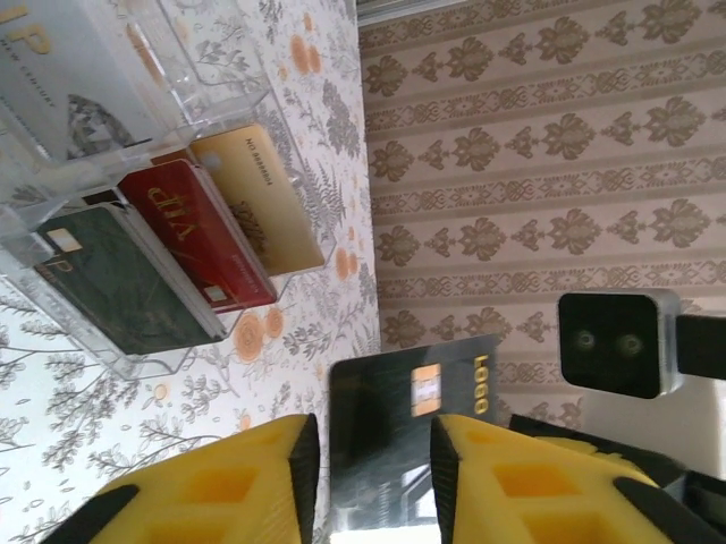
**Is less or more of the black VIP card at (99, 269) found on the photo's right half than on its left half?**
Less

**Suppose the right side of the image were blacked out. Would the red card at (167, 193) be hidden?**
No

